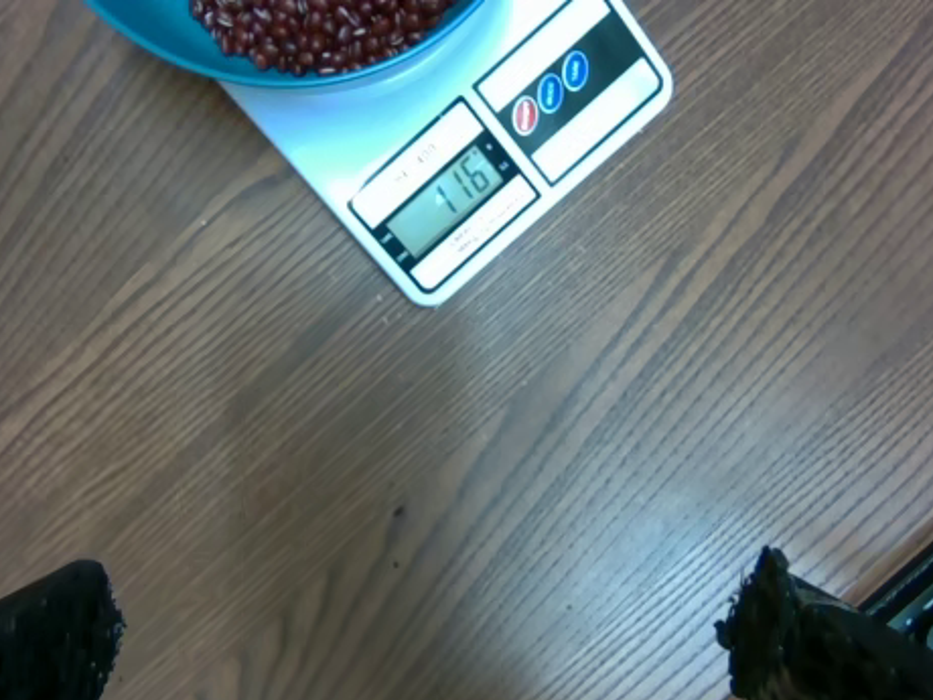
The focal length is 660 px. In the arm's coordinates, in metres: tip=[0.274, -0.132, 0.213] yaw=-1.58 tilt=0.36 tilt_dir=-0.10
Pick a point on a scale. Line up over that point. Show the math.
Scale: pixel (447, 145)
Spot straight below the gripper: (420, 392)
Error right in the picture ≈ 0.010 m
Error up in the picture ≈ 0.110 m
Picture right, in the arm's axes = (cos(yaw), sin(yaw)) = (cos(-1.58), sin(-1.58)) = (-0.009, -1.000)
Picture up, in the arm's axes = (-sin(yaw), cos(yaw)) = (1.000, -0.009)
Move = error right × picture right + error up × picture up = 0.010 × (-0.009, -1.000) + 0.110 × (1.000, -0.009) = (0.110, -0.011) m
New position = tip + move = (0.274, -0.132) + (0.110, -0.011) = (0.384, -0.143) m
Distance to move = √(0.110² + (-0.011)²) = 0.111 m
Lined up already (within 0.02 m)? 0.111 ≥ 0.02, so no
